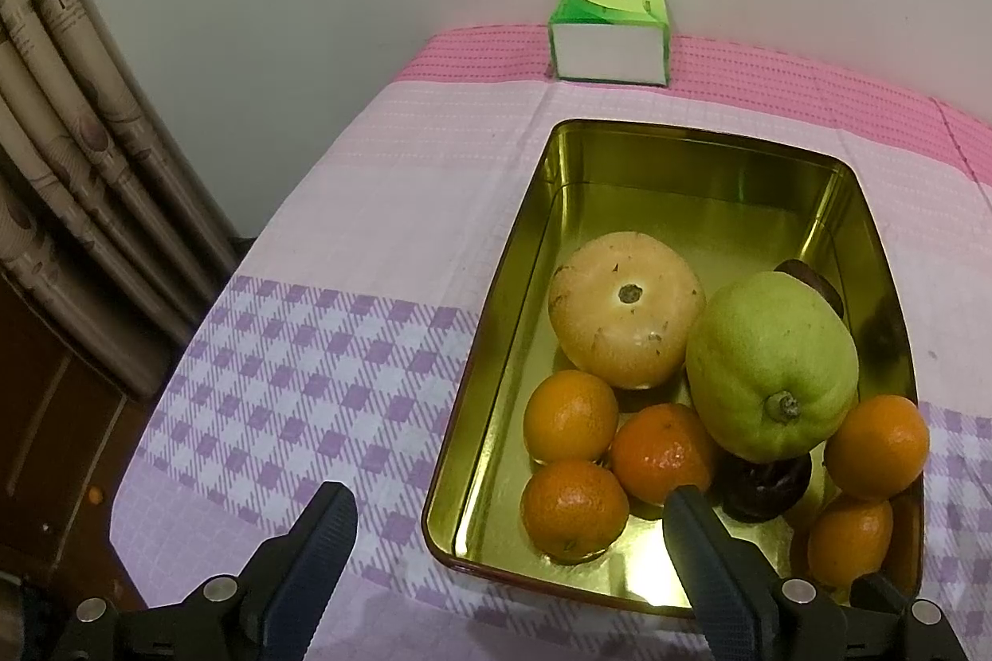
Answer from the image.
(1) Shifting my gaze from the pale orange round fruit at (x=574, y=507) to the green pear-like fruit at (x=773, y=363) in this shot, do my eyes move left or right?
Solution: Right.
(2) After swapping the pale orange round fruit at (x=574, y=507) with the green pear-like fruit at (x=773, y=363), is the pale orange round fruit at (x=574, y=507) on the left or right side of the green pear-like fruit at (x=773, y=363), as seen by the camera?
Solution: Right.
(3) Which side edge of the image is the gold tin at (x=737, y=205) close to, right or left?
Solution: Right.
